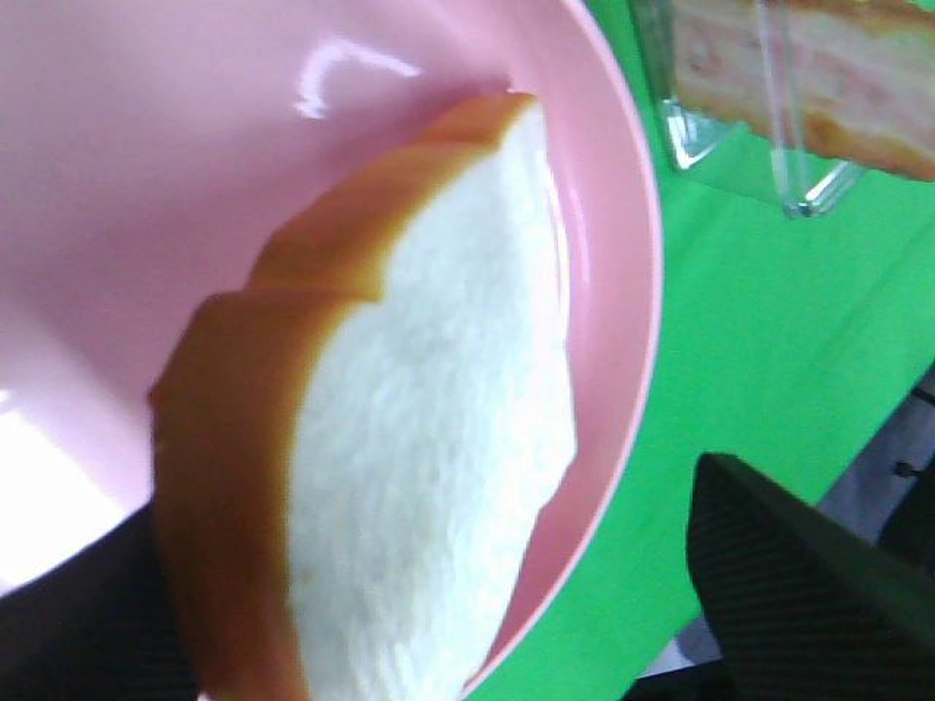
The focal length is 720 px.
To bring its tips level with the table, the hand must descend 3.1 inches.
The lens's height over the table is 6.3 inches.
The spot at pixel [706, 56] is 1.0 inches above the table.
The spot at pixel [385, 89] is 0.6 inches above the table.
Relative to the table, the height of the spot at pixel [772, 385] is 0.0 inches.
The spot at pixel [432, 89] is 0.7 inches above the table.
